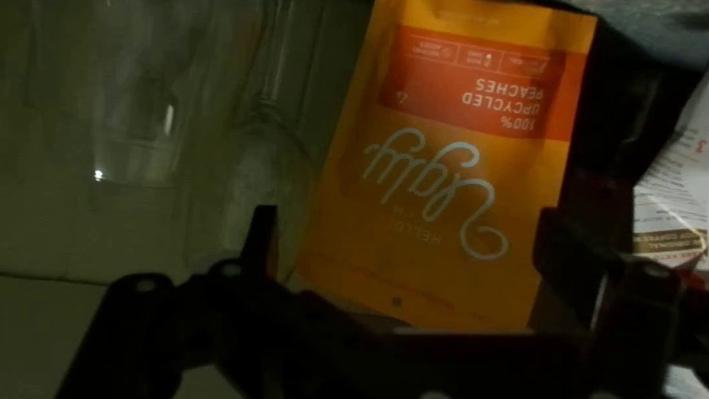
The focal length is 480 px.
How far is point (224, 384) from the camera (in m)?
0.318
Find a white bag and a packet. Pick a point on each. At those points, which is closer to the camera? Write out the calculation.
White bag: at (677, 195), depth ~ 20.8 cm
Packet: at (441, 195), depth ~ 25.9 cm
Depths: 20.8 < 25.9
Closer to the camera: white bag
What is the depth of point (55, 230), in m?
0.372
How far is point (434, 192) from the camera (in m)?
0.260
